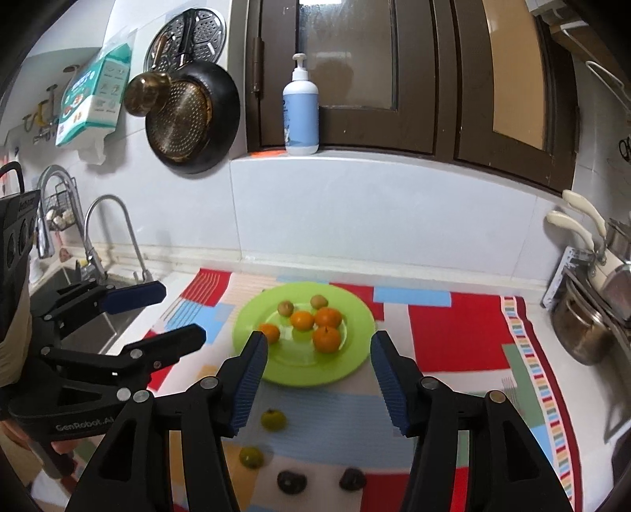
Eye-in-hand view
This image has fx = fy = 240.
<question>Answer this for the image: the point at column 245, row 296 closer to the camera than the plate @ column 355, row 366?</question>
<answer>No.</answer>
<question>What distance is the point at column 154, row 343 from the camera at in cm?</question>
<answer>About 10 cm.</answer>
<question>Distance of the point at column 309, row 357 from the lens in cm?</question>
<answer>About 33 cm.</answer>
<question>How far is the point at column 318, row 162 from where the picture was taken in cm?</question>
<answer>About 37 cm.</answer>
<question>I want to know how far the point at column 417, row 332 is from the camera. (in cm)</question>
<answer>About 37 cm.</answer>
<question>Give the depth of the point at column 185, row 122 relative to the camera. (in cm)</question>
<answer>About 31 cm.</answer>
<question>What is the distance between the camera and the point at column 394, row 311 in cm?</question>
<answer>About 42 cm.</answer>
